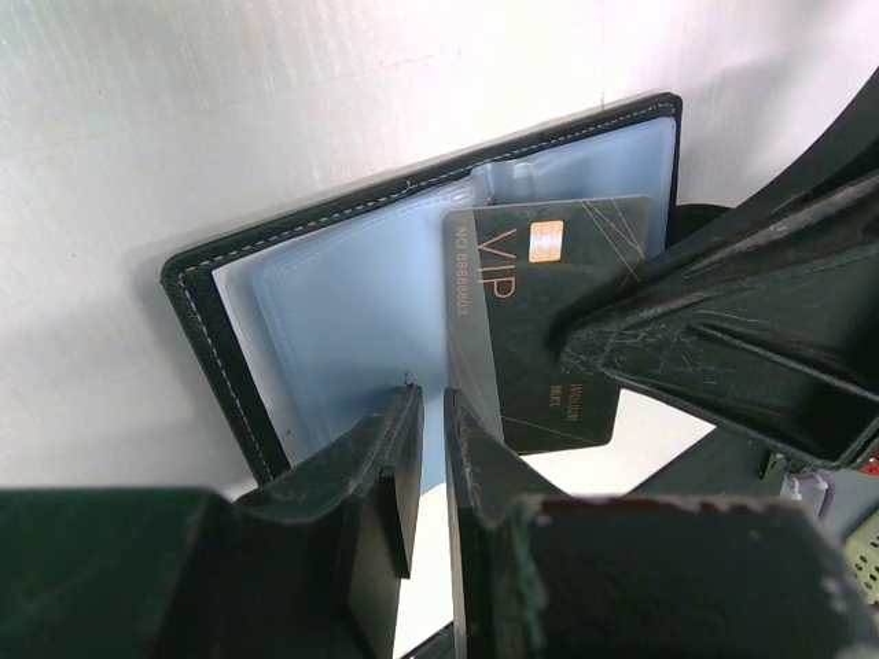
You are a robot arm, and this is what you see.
Input: Does moving the black VIP card at (523, 261) leftward, as the camera sees it, eat into the gap between it and the wallet?
(A) no (B) yes
Output: B
Input: If the wallet were turned to face away from the black VIP card at (523, 261), which way would it face in the image, right or left?
(A) left (B) right
Output: A
